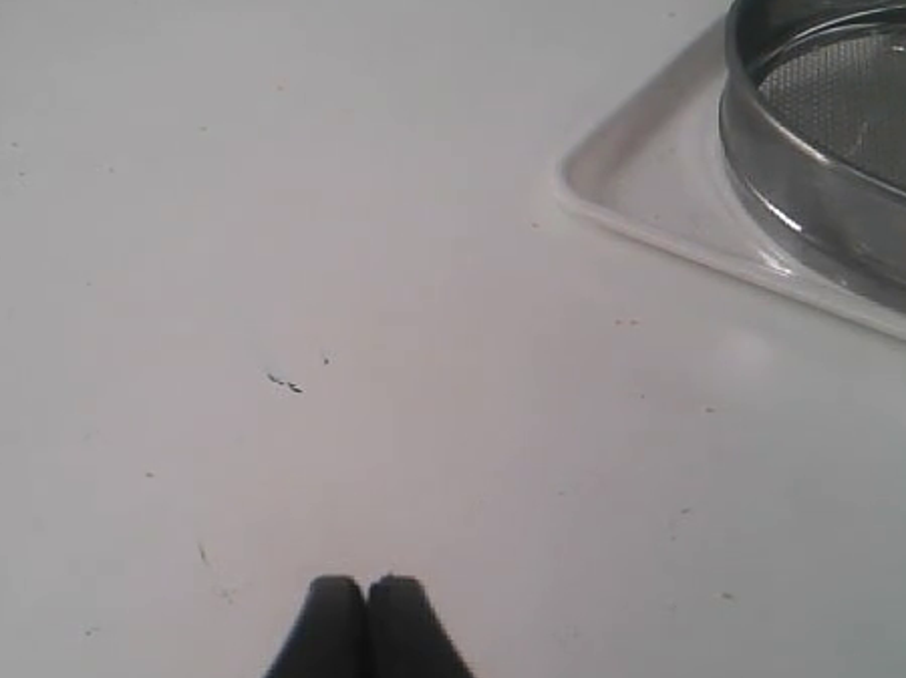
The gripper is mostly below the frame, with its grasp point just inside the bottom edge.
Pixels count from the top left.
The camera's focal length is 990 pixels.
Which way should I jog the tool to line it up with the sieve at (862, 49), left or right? Right.
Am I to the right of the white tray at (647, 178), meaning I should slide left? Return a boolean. False
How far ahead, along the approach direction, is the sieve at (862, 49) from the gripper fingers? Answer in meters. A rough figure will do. Approximately 0.35 m.
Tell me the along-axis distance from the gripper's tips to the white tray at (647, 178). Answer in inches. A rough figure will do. Approximately 11 in.
